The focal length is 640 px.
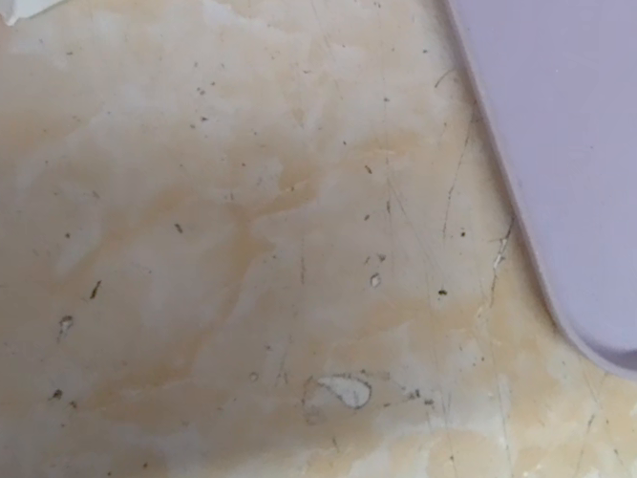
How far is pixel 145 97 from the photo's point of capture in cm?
21.8

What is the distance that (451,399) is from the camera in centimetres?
20.6

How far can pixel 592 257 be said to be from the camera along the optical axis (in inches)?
8.19

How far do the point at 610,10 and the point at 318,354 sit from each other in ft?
0.51

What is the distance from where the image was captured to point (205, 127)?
0.22m

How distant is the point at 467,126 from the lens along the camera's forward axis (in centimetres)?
21.6

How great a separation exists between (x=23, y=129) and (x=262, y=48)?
74 mm

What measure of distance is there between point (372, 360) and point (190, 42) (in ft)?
0.37

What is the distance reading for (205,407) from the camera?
20.8cm

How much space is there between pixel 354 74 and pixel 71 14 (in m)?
0.09

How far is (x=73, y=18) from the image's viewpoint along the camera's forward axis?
222 mm

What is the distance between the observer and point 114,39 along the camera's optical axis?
0.724 ft

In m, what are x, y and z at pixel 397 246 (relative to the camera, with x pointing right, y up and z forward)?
(0.028, -0.002, 0.212)

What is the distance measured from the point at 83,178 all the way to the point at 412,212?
10.1 cm

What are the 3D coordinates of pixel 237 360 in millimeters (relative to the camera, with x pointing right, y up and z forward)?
(-22, -34, 209)

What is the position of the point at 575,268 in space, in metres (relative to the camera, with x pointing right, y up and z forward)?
(0.088, -0.009, 0.207)

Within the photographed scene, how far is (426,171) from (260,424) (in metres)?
0.09

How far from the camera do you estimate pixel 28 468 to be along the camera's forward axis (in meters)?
0.21
